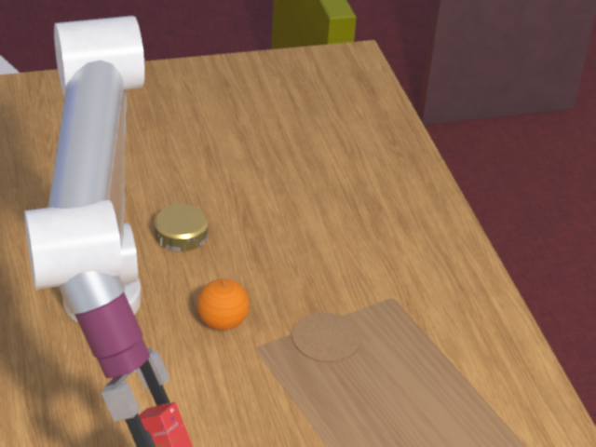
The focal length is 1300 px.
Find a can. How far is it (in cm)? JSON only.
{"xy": [181, 227], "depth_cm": 203.5}
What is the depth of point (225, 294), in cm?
187.4
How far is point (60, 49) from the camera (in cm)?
154.1
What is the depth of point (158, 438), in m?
1.491
